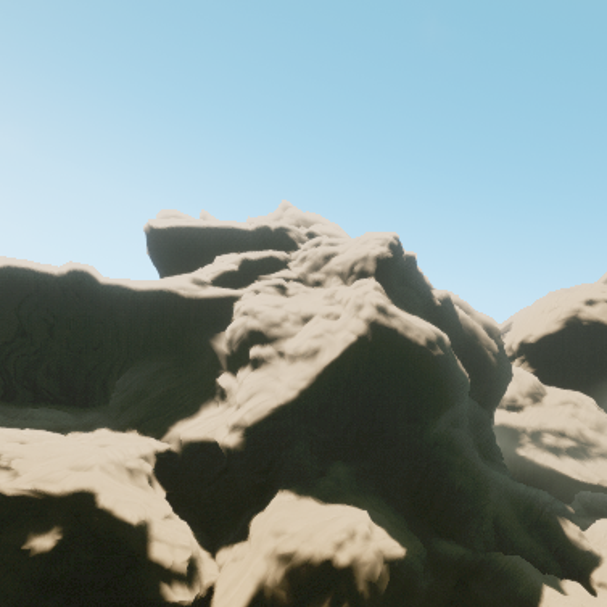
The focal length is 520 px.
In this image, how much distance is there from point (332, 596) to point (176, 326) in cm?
2844

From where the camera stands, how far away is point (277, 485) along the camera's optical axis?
33077 mm

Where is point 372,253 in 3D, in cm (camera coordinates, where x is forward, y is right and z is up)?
(5413, 739, 489)

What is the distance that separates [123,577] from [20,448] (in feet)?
30.0

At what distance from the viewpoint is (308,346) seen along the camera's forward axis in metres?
41.7

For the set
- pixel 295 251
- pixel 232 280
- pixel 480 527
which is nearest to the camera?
pixel 480 527

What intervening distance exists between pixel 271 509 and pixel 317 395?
35.0 ft

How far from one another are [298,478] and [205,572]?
8.51 metres

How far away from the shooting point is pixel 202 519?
112ft

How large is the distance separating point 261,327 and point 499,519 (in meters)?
27.0

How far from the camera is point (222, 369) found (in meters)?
42.9

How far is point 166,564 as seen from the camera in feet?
80.8

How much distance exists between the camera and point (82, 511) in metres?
25.3

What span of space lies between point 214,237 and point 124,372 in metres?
23.9

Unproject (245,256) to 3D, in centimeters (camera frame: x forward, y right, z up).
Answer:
(5612, -556, 439)

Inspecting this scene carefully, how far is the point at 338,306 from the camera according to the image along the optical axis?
154ft

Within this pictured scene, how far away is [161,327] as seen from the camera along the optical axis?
47312 millimetres

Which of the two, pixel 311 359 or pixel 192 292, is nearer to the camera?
pixel 311 359

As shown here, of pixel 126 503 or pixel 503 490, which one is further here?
pixel 503 490

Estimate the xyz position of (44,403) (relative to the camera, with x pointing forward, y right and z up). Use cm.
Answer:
(4457, -2056, -843)

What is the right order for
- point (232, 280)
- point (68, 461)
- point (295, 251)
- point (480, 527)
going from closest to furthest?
point (68, 461) → point (480, 527) → point (232, 280) → point (295, 251)

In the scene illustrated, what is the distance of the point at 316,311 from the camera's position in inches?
1836

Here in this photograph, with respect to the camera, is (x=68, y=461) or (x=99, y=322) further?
(x=99, y=322)
